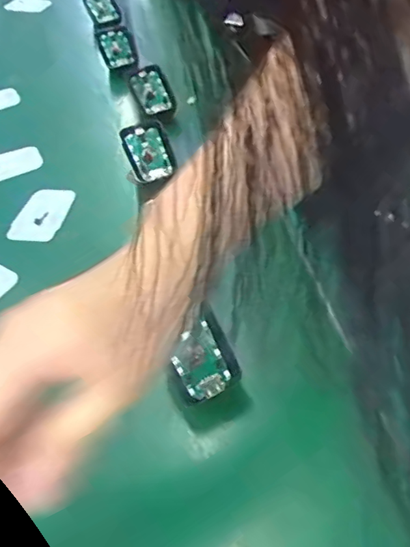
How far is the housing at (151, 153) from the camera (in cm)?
48.5
